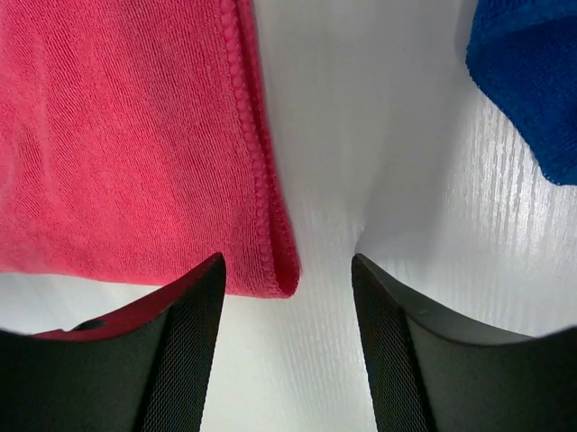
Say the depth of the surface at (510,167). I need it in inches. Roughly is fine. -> The range from the camera to the surface at (510,167) is 4 in.
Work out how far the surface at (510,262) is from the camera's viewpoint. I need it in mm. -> The z-distance from the camera to the surface at (510,262) is 129 mm.
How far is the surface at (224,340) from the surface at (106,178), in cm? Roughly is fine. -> The Euclidean distance from the surface at (224,340) to the surface at (106,178) measures 12 cm.
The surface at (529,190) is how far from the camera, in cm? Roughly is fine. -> From the lens, the surface at (529,190) is about 11 cm away.
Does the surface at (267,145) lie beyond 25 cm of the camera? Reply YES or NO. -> NO
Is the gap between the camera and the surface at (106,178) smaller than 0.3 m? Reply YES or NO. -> YES
